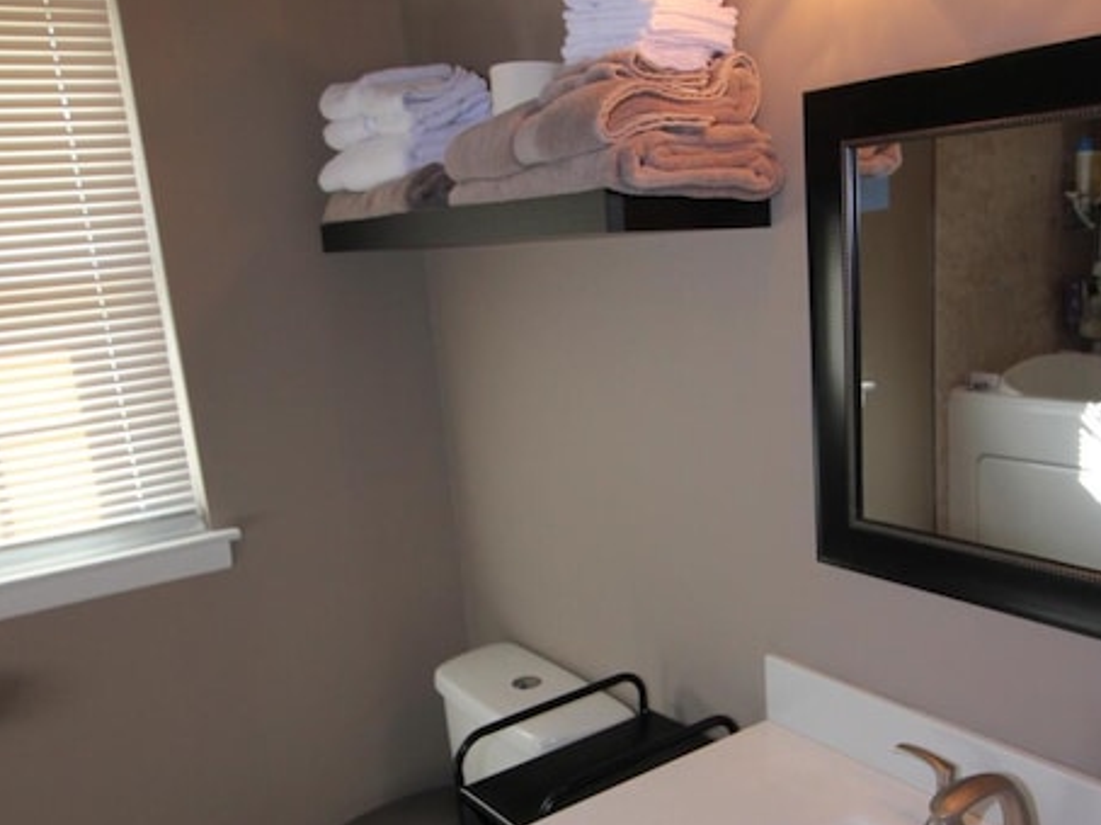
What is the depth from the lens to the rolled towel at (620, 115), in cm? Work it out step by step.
Opposite edges: (516, 131), (760, 84)
Real size parallel to the image plane ≈ 30.1 cm
Size in the image = √((760 - 516)² + (131 - 84)²) = 248 px
Focal length ≈ 1100 px
Depth = focal length × real size / size in the image = 1100 × 30.1 / 248 = 133.5 cm
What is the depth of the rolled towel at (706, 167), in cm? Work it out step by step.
Opposite edges: (614, 163), (779, 163)
Real size parallel to the image plane ≈ 20.1 cm
Size in the image = 779 - 614 = 165 px
Depth = focal length × real size / size in the image = 1100 × 20.1 / 165 = 134.0 cm
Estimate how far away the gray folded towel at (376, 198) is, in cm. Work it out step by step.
Opposite edges: (320, 219), (445, 181)
Real size parallel to the image plane ≈ 22.0 cm
Size in the image = √((445 - 320)² + (219 - 181)²) = 131 px
Depth = focal length × real size / size in the image = 1100 × 22.0 / 131 = 184.7 cm
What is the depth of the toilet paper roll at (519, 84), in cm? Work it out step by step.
Opposite edges: (487, 73), (558, 73)
Real size parallel to the image plane ≈ 10.2 cm
Size in the image = 558 - 487 = 71 px
Depth = focal length × real size / size in the image = 1100 × 10.2 / 71 = 158.0 cm
